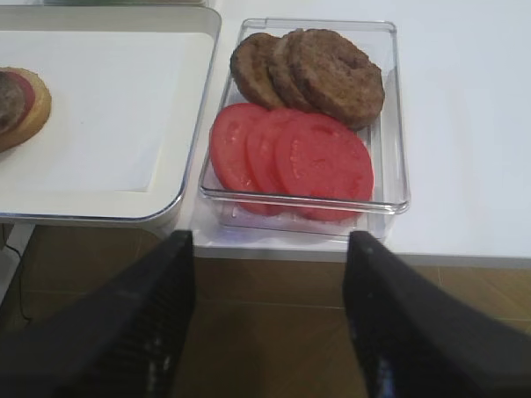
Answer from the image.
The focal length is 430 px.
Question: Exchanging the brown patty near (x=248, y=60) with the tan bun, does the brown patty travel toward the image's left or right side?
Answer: Left.

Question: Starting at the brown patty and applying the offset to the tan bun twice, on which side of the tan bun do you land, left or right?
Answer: Left.

